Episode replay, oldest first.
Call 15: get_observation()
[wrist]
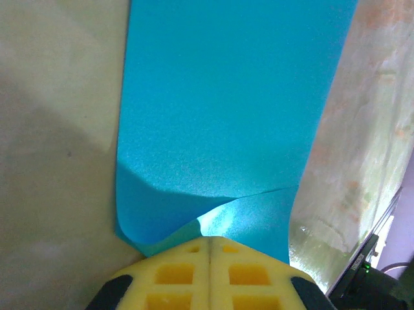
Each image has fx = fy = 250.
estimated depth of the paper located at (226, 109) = 3.2 inches
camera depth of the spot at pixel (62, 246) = 2.2 inches
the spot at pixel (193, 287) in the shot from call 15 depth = 2.3 inches
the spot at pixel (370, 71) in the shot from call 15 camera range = 6.8 inches
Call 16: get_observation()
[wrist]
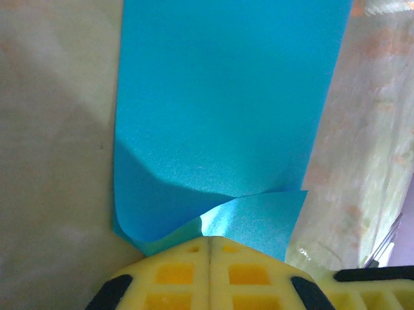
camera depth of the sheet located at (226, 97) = 3.2 inches
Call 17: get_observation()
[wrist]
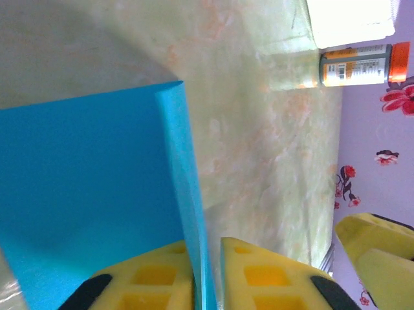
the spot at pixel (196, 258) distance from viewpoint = 3.0 inches
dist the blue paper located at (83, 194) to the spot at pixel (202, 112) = 3.5 inches
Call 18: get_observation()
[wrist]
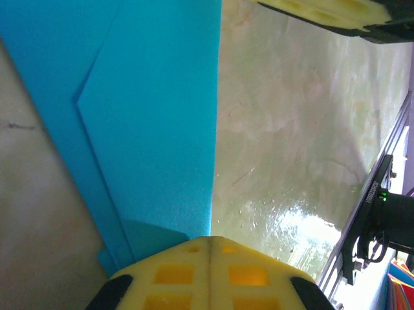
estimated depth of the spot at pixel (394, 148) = 17.4 inches
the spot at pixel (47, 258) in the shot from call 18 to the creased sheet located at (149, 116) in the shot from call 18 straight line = 1.8 inches
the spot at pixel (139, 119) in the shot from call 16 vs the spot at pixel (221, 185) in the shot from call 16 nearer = the spot at pixel (139, 119) in the shot from call 16
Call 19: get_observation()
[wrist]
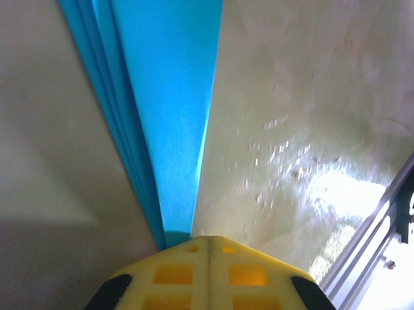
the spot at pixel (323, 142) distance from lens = 5.2 inches
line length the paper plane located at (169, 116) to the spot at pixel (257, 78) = 1.6 inches
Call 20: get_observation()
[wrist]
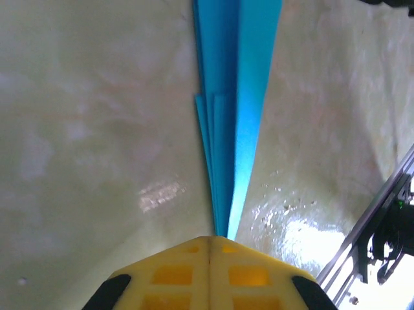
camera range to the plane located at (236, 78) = 4.9 inches
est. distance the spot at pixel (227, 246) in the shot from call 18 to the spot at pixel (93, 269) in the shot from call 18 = 1.6 inches
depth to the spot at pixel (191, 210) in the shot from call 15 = 3.3 inches
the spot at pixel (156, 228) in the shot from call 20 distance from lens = 4.4 inches
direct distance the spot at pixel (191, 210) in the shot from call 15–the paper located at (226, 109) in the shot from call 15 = 1.3 inches
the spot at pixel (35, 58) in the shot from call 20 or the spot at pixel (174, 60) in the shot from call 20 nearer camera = the spot at pixel (35, 58) in the shot from call 20
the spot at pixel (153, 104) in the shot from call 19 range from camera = 2.7 inches
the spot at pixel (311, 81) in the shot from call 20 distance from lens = 7.3 inches
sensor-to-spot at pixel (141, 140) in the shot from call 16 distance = 2.5 inches
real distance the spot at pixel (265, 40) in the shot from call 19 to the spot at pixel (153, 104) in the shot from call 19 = 2.1 inches
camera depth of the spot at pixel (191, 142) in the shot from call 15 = 3.0 inches
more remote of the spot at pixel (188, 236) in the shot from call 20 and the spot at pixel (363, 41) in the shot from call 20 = the spot at pixel (363, 41) in the shot from call 20
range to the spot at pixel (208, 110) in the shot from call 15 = 3.0 inches
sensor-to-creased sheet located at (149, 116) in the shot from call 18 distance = 2.9 inches
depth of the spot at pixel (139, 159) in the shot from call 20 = 4.0 inches
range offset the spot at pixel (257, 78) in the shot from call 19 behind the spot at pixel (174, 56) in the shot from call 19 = 1.0 inches
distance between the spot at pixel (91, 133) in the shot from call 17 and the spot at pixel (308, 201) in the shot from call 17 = 14.7 inches
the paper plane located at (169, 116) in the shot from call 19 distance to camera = 2.8 inches
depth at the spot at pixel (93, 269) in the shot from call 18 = 2.8 inches
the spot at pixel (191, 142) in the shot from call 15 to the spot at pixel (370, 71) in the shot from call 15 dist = 6.4 inches
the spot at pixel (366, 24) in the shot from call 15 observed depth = 5.7 inches
